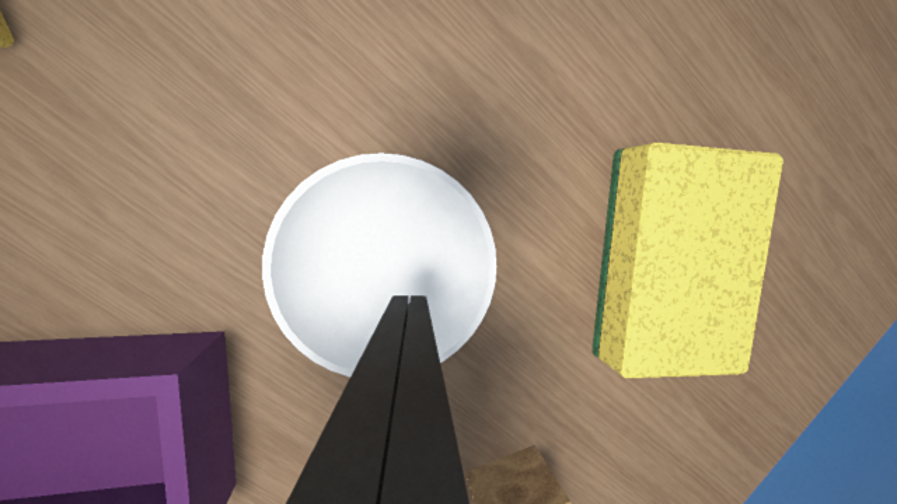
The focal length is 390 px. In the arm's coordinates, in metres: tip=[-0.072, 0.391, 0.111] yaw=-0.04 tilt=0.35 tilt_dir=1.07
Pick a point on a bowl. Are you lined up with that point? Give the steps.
Bowl: at (376, 255)
Going straight down, the gripper lands at: (399, 271)
Gap right in the picture ~ -0.011 m
Gap up in the picture ~ 0.009 m
Picture right, in the arm's axes = (cos(yaw), sin(yaw)) = (cos(-0.04), sin(-0.04)) = (0.999, -0.040)
Picture up, in the arm's axes = (-sin(yaw), cos(yaw)) = (0.040, 0.999)
Move = gap right * picture right + gap up * picture up = -0.011 * (0.999, -0.040) + 0.009 * (0.040, 0.999) = (-0.011, 0.009) m
New position = tip + move = (-0.072, 0.391) + (-0.011, 0.009) = (-0.083, 0.400) m
Length of the move = sqrt((-0.011)**2 + 0.009**2) = 0.014 m
Lined up (within 0.02 m)? 0.014 < 0.02, so yes
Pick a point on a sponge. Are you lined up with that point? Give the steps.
Sponge: at (684, 259)
Going straight down, the gripper lands at: (399, 271)
Gap right in the picture ~ 0.135 m
Gap up in the picture ~ 0.009 m
Picture right, in the arm's axes = (cos(yaw), sin(yaw)) = (cos(-0.04), sin(-0.04)) = (0.999, -0.040)
Picture up, in the arm's axes = (-sin(yaw), cos(yaw)) = (0.040, 0.999)
Move = gap right * picture right + gap up * picture up = 0.135 * (0.999, -0.040) + 0.009 * (0.040, 0.999) = (0.135, 0.004) m
New position = tip + move = (-0.072, 0.391) + (0.135, 0.004) = (0.063, 0.395) m
Length of the move = sqrt(0.135**2 + 0.004**2) = 0.135 m
Lined up (within 0.02 m)? 0.135 >= 0.02, so no
